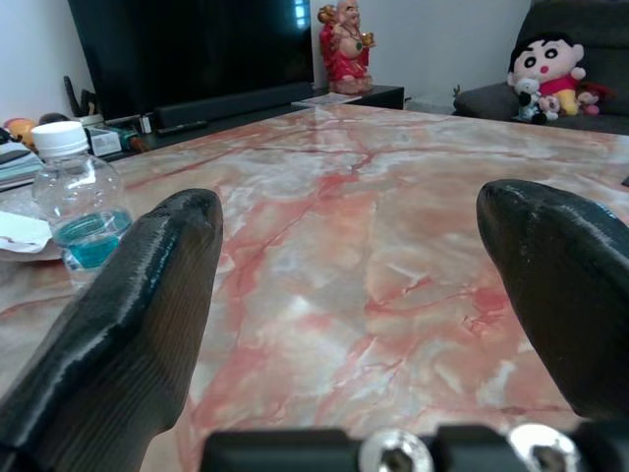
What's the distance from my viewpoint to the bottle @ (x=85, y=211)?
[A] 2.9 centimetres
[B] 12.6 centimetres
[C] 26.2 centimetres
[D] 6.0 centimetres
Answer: [C]
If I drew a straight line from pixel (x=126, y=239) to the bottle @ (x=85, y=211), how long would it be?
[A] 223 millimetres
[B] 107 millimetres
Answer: [A]
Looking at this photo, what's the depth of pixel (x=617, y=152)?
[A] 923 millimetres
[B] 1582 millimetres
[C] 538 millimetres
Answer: [C]
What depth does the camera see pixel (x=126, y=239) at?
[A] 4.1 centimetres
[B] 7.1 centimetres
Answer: [B]
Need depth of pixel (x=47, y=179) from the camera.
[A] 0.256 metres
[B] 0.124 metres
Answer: [A]
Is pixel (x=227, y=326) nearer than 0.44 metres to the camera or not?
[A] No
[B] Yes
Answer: [B]
